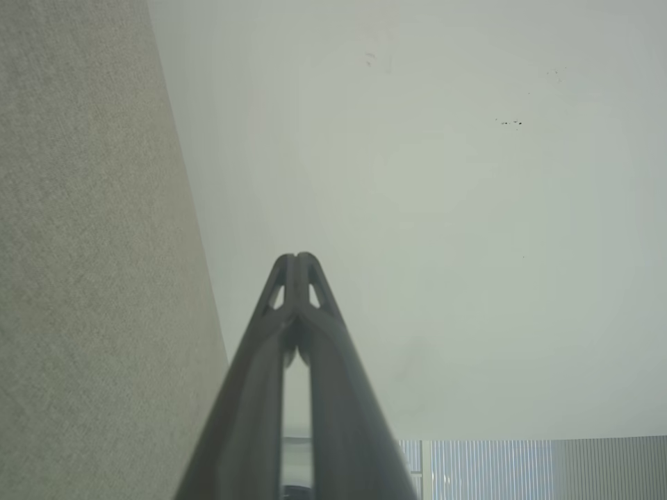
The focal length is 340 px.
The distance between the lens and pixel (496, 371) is 36.6 in.
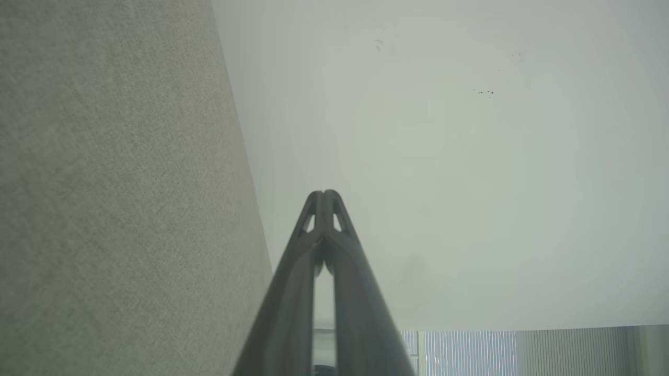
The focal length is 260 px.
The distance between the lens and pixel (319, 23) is 19.5 in.
